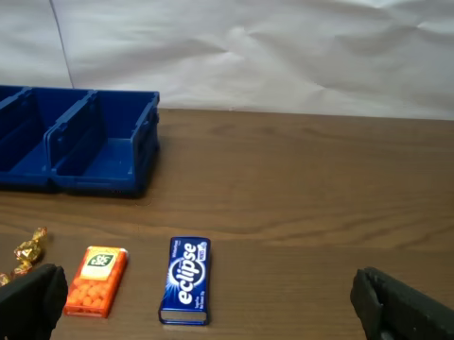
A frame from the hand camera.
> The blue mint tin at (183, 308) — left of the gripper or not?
Yes.
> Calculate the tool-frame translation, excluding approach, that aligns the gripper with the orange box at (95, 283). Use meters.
Left by 0.102 meters / down by 0.134 meters.
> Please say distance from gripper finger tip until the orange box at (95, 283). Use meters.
0.202 meters.
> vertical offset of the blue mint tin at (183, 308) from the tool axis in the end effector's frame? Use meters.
Down by 0.133 meters.
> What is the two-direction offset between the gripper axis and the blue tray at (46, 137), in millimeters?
Left by 187 millimeters / down by 53 millimeters.
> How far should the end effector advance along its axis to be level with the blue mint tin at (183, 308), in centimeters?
8.8 centimeters.
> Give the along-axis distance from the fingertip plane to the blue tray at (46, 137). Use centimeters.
24.2 centimeters.
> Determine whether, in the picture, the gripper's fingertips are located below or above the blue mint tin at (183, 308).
Above.
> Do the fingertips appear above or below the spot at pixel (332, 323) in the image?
Above.
